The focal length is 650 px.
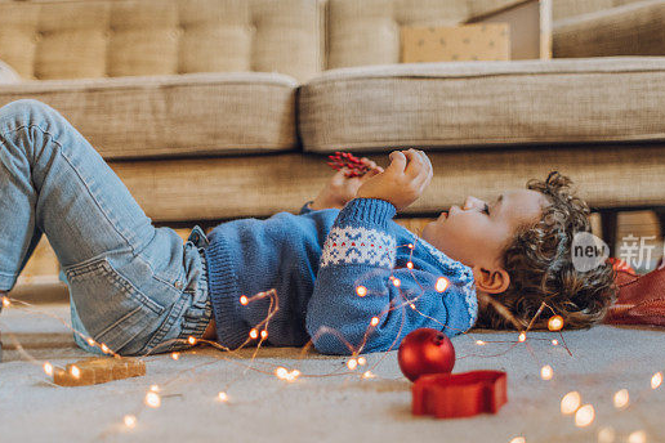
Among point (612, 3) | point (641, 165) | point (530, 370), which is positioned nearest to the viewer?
point (530, 370)

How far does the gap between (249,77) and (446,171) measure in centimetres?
47

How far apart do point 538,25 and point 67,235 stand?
1534 mm

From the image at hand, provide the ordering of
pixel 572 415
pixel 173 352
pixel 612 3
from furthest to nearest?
pixel 612 3
pixel 173 352
pixel 572 415

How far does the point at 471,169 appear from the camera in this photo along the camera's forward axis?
1415mm

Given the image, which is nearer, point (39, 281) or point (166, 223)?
point (166, 223)

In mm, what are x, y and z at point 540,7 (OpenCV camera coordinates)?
(603, -620, 1916)

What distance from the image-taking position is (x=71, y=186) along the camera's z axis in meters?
0.86

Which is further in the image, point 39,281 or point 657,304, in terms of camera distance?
point 39,281

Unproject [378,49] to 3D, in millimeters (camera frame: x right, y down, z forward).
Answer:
(156, -585, 2260)

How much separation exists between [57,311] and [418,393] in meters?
1.10

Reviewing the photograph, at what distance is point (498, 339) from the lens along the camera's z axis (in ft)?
3.29

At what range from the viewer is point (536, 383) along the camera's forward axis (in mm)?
707

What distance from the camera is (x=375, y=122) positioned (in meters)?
1.38

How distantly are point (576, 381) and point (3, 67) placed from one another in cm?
173

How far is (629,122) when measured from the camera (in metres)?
1.37

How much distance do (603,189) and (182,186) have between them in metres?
0.91

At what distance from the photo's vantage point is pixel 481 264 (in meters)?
1.01

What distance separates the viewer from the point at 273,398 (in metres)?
0.67

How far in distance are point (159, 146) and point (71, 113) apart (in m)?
0.19

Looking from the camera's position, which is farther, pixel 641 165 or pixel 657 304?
pixel 641 165

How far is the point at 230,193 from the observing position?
1.43 meters

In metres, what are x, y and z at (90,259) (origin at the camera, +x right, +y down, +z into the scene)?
(-0.32, 0.05, 0.86)
